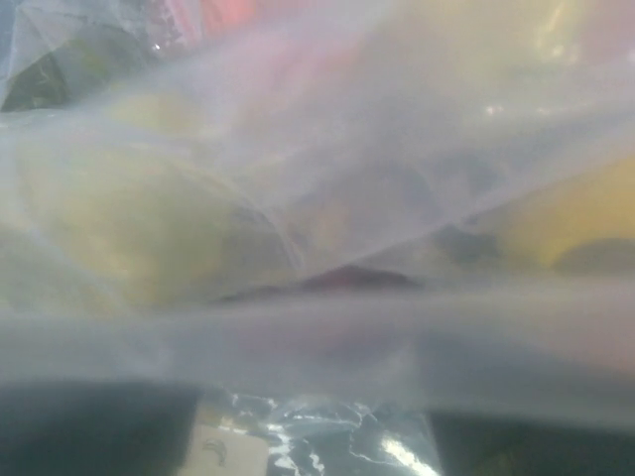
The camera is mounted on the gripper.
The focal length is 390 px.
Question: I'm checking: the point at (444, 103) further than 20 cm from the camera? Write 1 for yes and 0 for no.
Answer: 0

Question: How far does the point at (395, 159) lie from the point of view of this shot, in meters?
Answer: Estimated at 0.125 m.

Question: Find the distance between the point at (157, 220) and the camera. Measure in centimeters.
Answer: About 12.0 cm.

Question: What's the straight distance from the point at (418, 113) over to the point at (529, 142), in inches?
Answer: Straight line: 1.5 in.

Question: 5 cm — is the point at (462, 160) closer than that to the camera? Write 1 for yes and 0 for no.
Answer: 0

